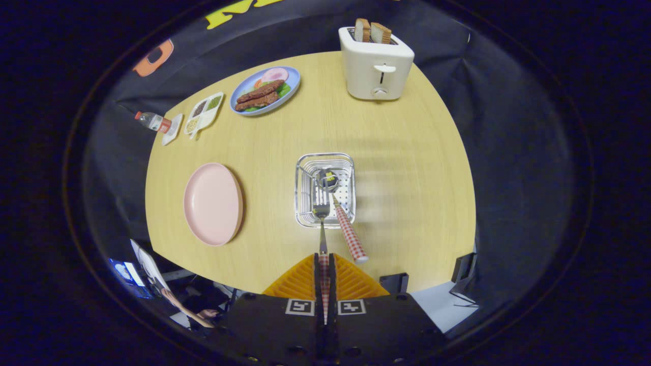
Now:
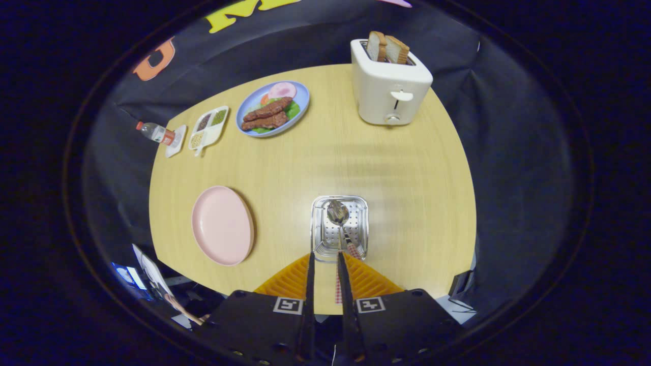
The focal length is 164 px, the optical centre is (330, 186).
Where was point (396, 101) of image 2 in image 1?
[382, 75]
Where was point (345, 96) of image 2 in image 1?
[335, 77]
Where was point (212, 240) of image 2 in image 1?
[203, 220]
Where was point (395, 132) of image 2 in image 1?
[385, 107]
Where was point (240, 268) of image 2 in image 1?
[229, 248]
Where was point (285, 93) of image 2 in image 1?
[278, 77]
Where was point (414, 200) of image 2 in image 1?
[406, 172]
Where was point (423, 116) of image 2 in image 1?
[412, 92]
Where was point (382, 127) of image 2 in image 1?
[371, 103]
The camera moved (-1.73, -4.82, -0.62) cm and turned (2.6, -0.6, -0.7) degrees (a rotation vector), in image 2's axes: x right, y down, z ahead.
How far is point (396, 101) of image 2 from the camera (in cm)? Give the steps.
Match in image 1: (382, 75)
Lens distortion: too large to triangulate
Estimated depth ≈ 23.5 cm
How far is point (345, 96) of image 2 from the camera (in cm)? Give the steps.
Match in image 1: (335, 77)
Lens distortion: too large to triangulate
Estimated depth ≈ 36.2 cm
